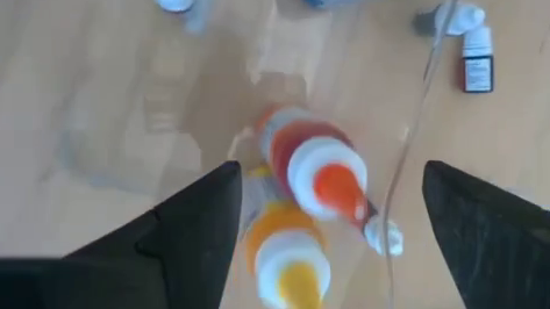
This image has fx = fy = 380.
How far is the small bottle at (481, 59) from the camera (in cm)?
22.8
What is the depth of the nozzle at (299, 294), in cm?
12.7
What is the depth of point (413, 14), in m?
0.238
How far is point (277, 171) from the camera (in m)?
0.157
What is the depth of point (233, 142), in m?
0.229
